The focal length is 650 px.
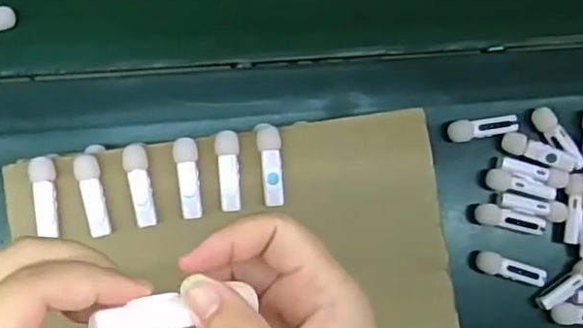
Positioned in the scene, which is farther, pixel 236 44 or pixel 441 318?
pixel 236 44

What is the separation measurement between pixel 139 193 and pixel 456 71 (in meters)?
0.314

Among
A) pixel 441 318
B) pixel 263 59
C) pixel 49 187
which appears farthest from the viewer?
pixel 263 59

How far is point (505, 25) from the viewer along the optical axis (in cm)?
66.0

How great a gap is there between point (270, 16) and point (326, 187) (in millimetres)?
175

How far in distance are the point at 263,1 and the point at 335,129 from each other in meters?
0.150

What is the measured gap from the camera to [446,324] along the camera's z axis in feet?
1.799

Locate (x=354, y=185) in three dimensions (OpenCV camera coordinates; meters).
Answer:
(0.054, 0.019, 0.563)

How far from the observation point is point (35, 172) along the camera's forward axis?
49.7 cm

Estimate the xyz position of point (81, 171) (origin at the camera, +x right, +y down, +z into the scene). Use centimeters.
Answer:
(-16.5, 0.5, 50.1)

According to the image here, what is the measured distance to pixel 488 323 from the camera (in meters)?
0.605

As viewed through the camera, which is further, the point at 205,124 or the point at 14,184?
the point at 205,124

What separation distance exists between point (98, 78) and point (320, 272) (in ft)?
1.243

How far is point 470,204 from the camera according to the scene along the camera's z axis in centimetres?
61.2

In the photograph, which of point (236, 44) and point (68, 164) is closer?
point (68, 164)

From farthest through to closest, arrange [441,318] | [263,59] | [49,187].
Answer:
1. [263,59]
2. [441,318]
3. [49,187]

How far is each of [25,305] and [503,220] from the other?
0.482m

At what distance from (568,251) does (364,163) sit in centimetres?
22.3

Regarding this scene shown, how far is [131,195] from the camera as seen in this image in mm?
509

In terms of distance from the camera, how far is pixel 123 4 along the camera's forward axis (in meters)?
0.603

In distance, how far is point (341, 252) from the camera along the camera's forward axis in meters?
0.566

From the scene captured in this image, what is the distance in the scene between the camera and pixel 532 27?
2.175 ft

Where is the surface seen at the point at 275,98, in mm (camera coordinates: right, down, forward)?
(-16, -60, 584)
